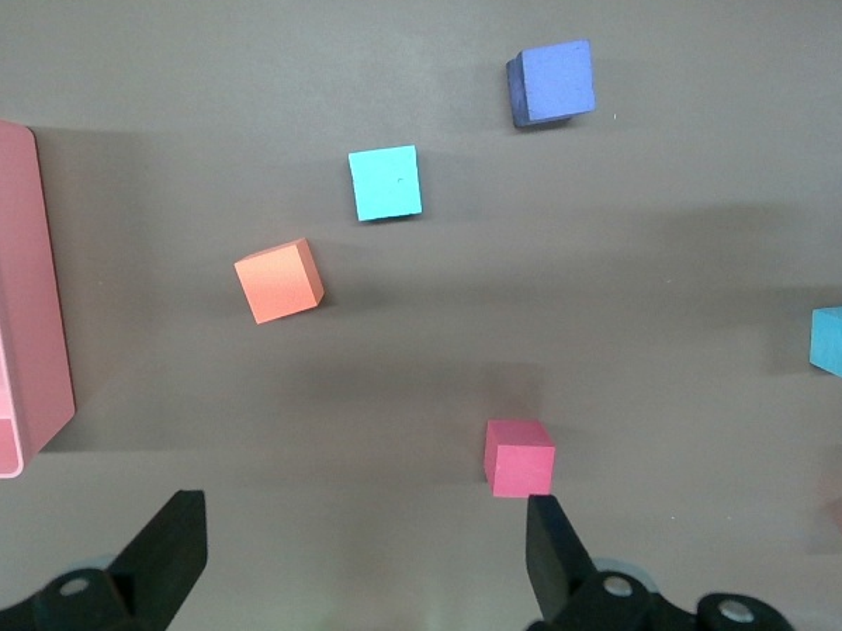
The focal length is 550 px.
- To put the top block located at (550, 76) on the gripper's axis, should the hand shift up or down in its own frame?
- Up.
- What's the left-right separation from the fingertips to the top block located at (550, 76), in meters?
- 0.135 meters right.
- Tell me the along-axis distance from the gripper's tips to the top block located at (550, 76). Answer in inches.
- 12.5 inches.
